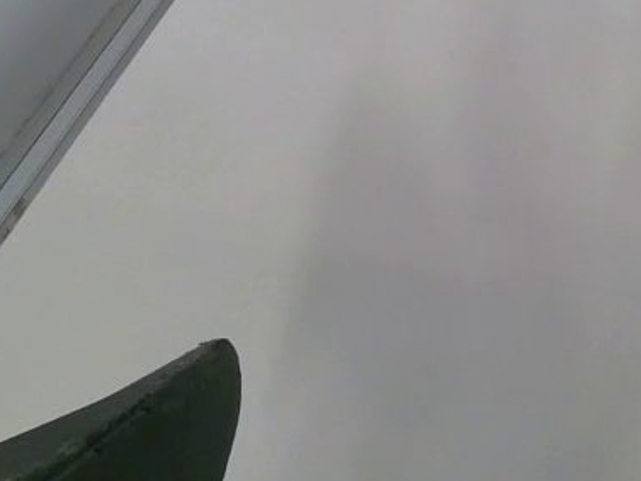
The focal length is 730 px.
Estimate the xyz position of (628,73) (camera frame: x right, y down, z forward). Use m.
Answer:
(0.140, -0.076, 0.316)

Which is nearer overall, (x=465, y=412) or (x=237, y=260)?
(x=465, y=412)

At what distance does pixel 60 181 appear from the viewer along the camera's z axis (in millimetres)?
321

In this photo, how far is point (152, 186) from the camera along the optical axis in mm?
312

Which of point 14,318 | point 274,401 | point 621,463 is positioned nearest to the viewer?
point 621,463

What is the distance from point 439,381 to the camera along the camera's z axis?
0.244 m

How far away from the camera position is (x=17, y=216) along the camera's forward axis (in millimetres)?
315

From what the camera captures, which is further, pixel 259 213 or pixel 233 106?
pixel 233 106

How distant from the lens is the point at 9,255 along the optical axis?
11.86 inches

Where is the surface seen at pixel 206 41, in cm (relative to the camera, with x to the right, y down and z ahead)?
(-5.1, -9.3, 36.1)

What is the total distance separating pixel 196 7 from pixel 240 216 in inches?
5.26

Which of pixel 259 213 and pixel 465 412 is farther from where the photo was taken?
pixel 259 213

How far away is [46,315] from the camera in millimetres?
283

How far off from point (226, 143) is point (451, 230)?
104mm

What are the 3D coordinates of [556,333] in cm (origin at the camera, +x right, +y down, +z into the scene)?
(8.4, 3.3, 24.8)

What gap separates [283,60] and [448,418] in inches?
7.43

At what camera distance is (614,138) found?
0.969ft

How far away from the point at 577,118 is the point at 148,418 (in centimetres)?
25.0

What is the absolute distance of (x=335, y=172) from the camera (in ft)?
0.998

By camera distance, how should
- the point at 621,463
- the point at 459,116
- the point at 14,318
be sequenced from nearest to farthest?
the point at 621,463
the point at 14,318
the point at 459,116

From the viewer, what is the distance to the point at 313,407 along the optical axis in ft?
0.806

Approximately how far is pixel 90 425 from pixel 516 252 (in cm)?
19.8

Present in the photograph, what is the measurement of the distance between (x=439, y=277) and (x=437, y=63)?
4.56 inches
